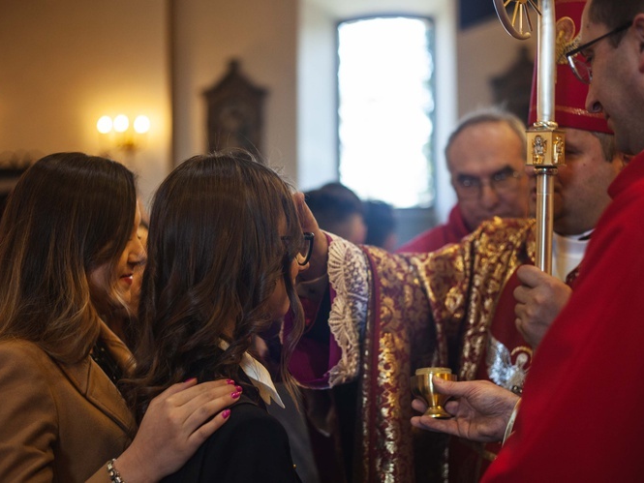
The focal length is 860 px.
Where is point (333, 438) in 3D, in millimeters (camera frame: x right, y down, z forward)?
(35, 589, 2553)

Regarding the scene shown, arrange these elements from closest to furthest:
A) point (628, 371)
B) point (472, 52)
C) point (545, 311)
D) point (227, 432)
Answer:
point (628, 371)
point (227, 432)
point (545, 311)
point (472, 52)

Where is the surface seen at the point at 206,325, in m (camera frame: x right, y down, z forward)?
(-0.23, 0.17, 1.70)

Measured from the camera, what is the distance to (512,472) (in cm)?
125

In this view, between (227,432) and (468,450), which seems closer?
(227,432)

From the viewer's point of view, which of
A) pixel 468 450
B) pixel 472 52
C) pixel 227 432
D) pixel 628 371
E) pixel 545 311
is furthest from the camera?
pixel 472 52

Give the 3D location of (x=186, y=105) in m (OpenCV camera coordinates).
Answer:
(-1.57, -1.58, 9.95)

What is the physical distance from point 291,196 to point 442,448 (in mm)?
1039

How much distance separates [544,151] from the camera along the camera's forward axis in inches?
74.1

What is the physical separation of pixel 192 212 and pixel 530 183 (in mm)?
1245

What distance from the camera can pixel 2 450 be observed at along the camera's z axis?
175cm

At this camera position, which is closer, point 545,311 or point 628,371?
point 628,371

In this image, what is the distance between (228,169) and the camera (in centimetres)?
181

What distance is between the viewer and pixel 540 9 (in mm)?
1868

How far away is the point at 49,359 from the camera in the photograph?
75.6 inches

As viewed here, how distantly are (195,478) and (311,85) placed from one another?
8.36 meters

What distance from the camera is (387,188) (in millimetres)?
10097

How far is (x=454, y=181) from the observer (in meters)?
3.93

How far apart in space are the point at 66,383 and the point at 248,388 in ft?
1.51

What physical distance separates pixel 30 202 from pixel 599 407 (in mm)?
1396

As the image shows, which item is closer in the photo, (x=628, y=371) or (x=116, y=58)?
(x=628, y=371)

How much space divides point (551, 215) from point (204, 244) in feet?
2.53

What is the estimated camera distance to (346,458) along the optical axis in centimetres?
263
